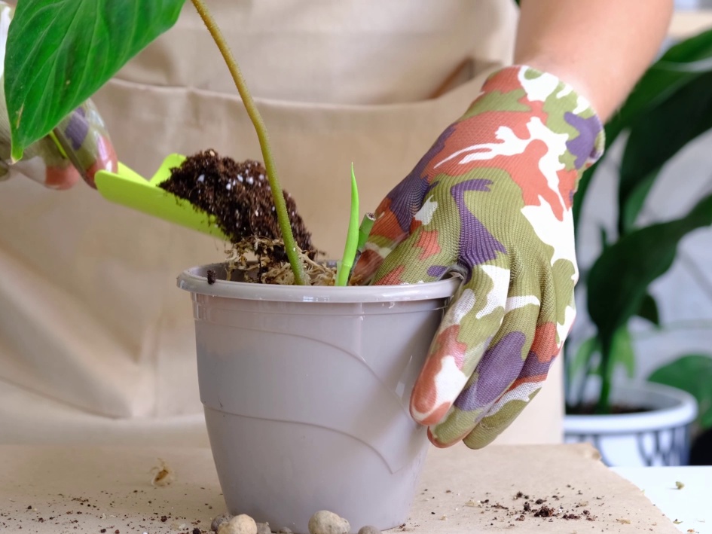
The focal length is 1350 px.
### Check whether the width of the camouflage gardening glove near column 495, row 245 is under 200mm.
Yes.

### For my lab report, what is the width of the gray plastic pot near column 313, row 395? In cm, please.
Around 14.0cm across.

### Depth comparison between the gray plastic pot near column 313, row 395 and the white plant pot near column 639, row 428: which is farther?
That's the white plant pot.

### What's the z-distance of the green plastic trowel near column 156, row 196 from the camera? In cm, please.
74.7cm, roughly.

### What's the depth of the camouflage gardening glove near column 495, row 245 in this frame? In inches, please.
The depth is 25.8in.

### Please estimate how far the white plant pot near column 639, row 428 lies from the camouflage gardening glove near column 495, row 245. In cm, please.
It comes to 66.1cm.

